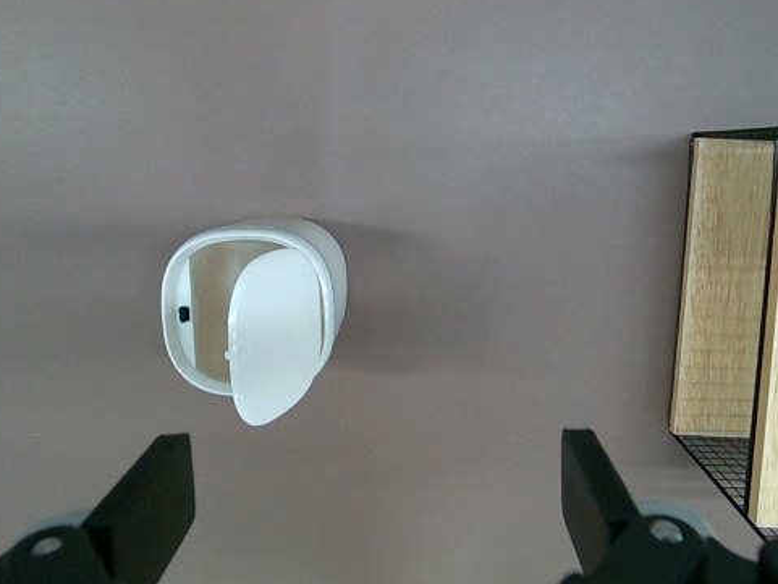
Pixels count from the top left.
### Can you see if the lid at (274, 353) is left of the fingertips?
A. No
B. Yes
B

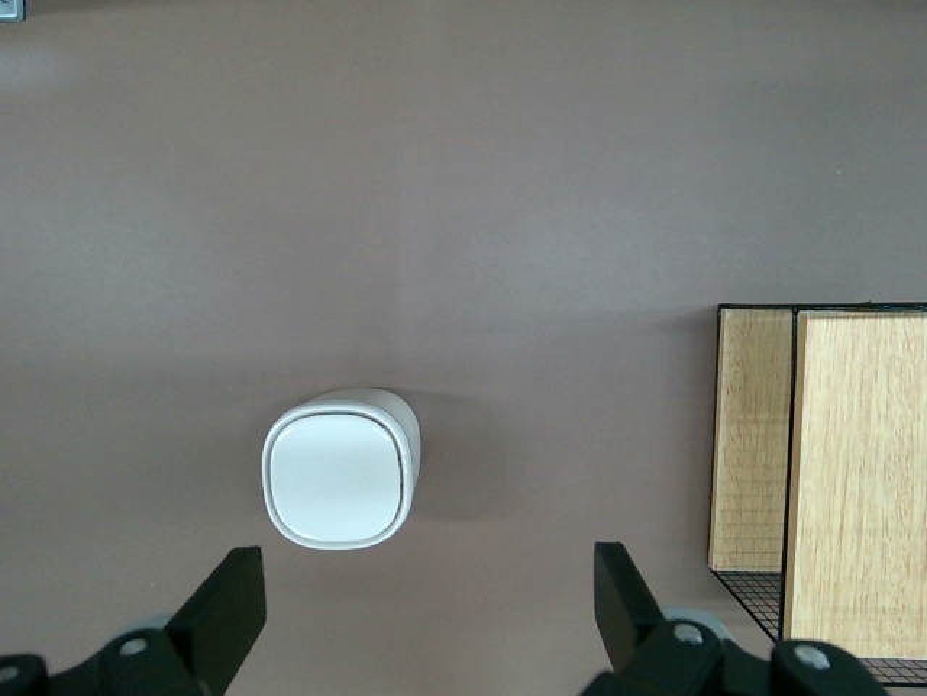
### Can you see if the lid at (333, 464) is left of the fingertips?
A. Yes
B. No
A

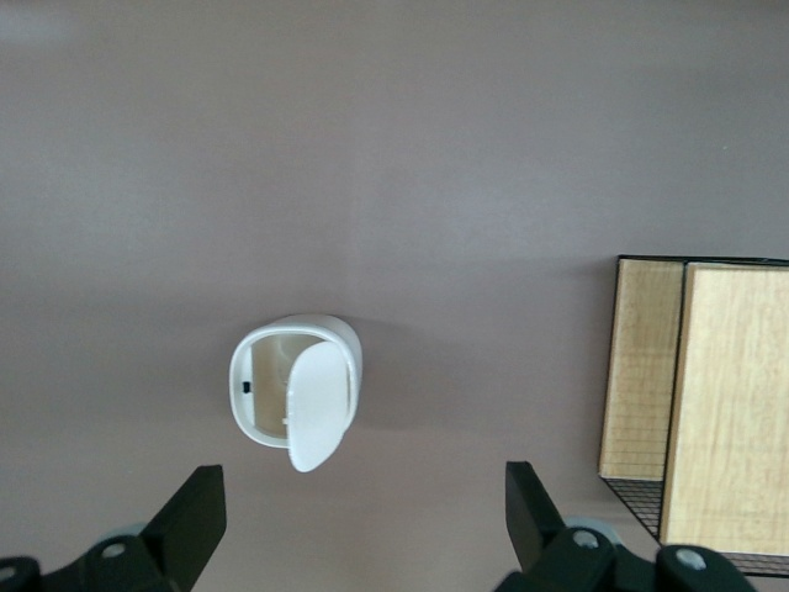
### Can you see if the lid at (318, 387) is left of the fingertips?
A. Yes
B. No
A

